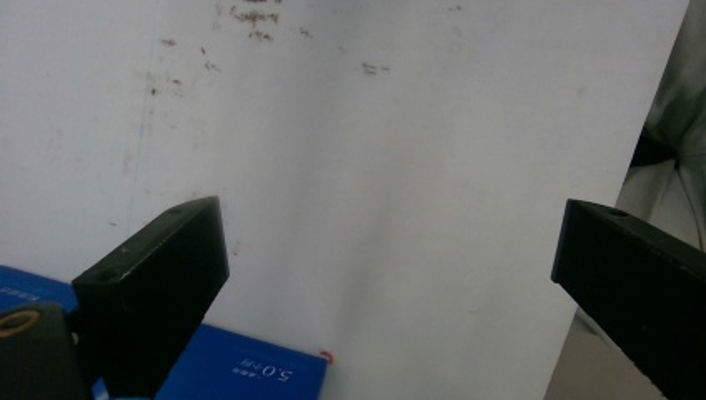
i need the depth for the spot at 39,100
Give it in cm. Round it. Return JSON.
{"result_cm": 23}
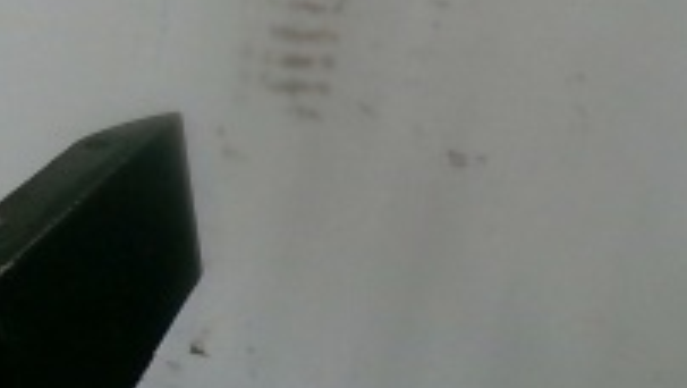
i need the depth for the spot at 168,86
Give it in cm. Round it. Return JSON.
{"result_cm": 33}
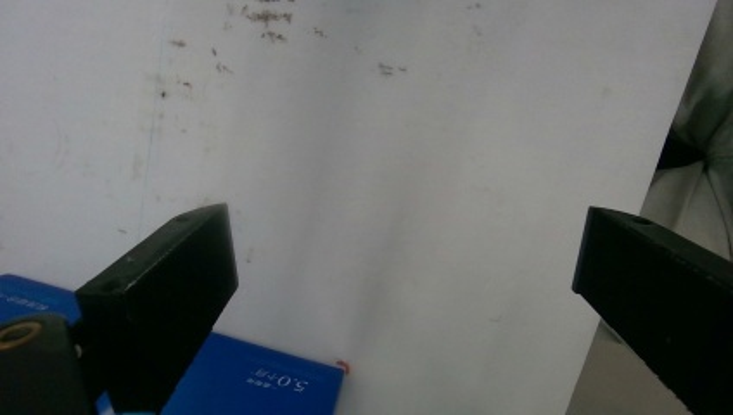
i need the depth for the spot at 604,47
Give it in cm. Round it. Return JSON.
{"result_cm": 20}
